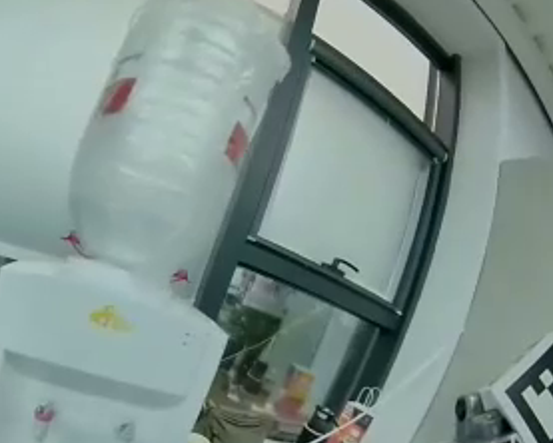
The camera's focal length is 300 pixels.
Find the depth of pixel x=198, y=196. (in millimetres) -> Looks like 420 mm.
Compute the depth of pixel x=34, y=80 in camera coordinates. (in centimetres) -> That's 78.9 cm.
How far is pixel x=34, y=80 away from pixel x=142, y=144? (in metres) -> Around 0.795 m.
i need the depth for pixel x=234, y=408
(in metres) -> Roughly 1.099 m.
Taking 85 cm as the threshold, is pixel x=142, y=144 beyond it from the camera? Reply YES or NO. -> NO
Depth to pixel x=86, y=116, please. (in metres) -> The camera is 0.859 m from pixel x=86, y=116.
